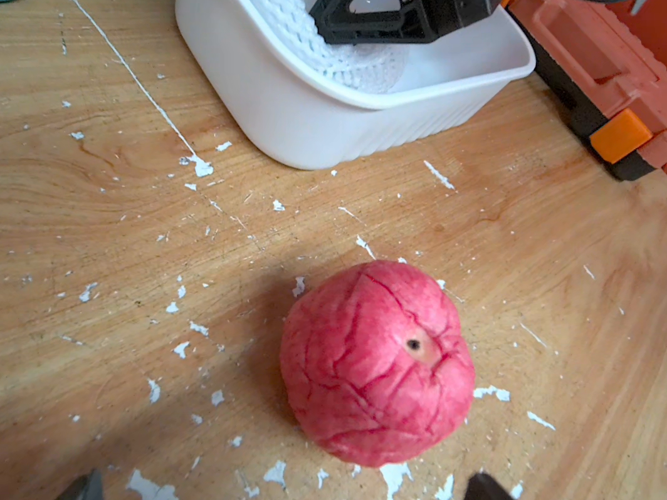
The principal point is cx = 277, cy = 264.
Input: where is the bare round red apple relative to the camera? answer as x, y, z in centimeters, using x right, y down, z forward.
Output: [2.8, 2.8, 13.3]
